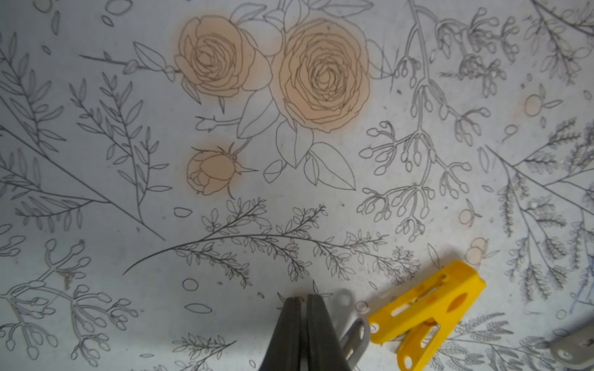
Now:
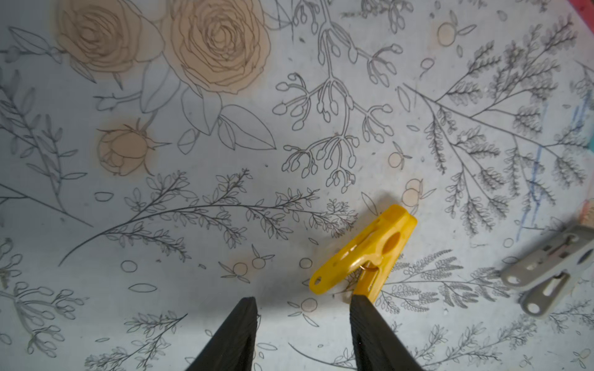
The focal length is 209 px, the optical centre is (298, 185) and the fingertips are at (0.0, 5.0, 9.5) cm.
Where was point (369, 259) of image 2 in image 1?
[433, 315]
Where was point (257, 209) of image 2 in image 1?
[325, 245]
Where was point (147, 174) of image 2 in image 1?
[228, 197]
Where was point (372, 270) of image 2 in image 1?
[429, 324]
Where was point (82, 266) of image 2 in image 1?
[145, 278]
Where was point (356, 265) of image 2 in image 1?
[419, 320]
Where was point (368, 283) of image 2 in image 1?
[420, 337]
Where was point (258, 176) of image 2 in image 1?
[332, 214]
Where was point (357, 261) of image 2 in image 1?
[420, 315]
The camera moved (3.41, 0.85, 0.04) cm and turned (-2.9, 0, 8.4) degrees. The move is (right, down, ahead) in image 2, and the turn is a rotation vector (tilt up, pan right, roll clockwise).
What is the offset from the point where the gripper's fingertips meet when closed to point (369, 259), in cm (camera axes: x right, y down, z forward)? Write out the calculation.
Same point in image 1: (433, 315)
Lens distortion: small
With the camera's turn undone = (433, 315) rotated by (2.9, 0, -8.4) degrees = (446, 281)
Shift in x = 446 - 369 = 77 px
Pixels from centre = 446 - 298 = 148 px
Depth = (focal length · move right - pixels from centre · move ahead) / shift = (209 · 3.41 - 148 · 0.04) / 77 = (712.69 - 5.92) / 77 = 706.77 / 77 = 9.2 cm
Right of the camera ≈ 3.1 cm
Down from the camera ≈ 3.0 cm
From the fingertips = (right, down, depth) - fingertips = (3.1, 3.0, 9.2) - (0.0, 5.0, 9.5) = (3.1, -2.0, -0.3) cm
If I closed now, would that point be between the fingertips? no
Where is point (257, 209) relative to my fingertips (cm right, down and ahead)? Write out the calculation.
Same point in image 1: (325, 245)
Lens distortion: small
With the camera's turn undone = (325, 245) rotated by (2.9, 0, -8.4) degrees = (332, 229)
Shift in x = 332 - 257 = 75 px
Pixels from centre = 332 - 298 = 34 px
Depth = (focal length · move right - pixels from centre · move ahead) / shift = (209 · 3.41 - 34 · 0.04) / 75 = (712.69 - 1.36) / 75 = 711.33 / 75 = 9.5 cm
Right of the camera = (x - centre x) · depth / focal length = (257 - 298) · 9.5 / 209 = -1.9 cm
Down from the camera = (y - centre y) · depth / focal length = (209 - 185) · 9.5 / 209 = 1.1 cm
From the fingertips = (right, down, depth) - fingertips = (-1.9, 1.1, 9.5) - (0.0, 5.0, 9.5) = (-1.9, -3.9, 0.0) cm
If I closed now, would that point be between the fingertips? no
